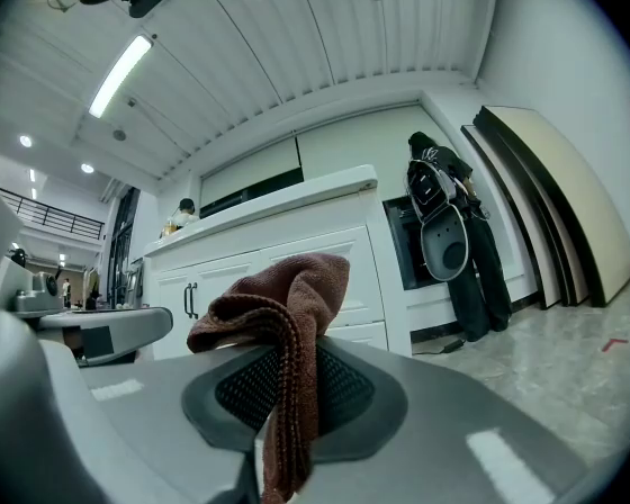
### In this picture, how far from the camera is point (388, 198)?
159.4 centimeters

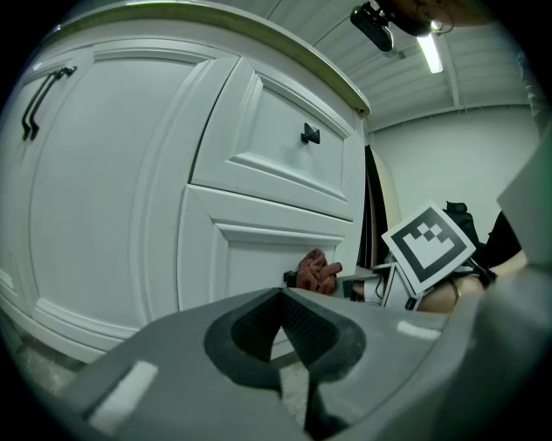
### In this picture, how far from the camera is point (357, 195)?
26.6 centimeters

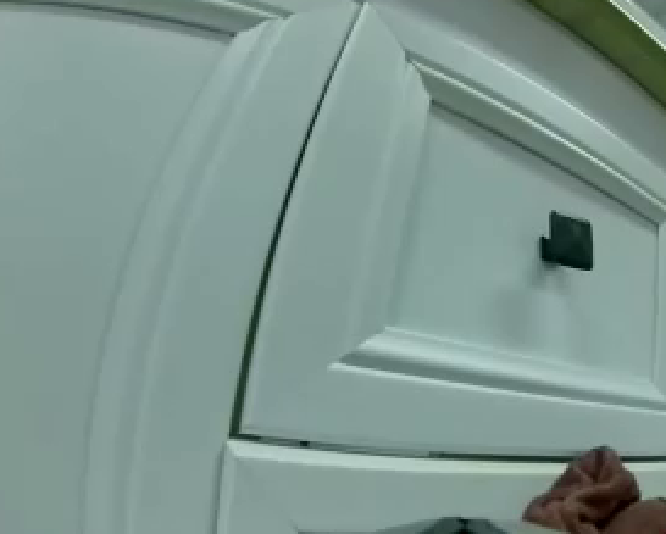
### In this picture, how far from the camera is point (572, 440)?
14.9 centimeters

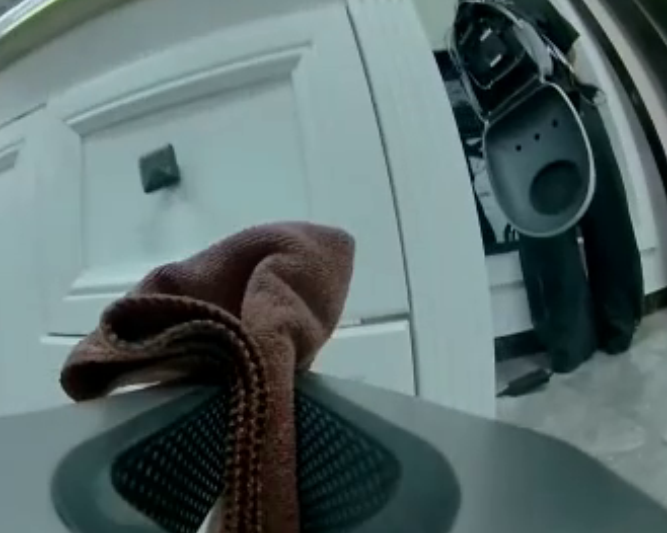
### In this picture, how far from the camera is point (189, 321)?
8.0 centimeters

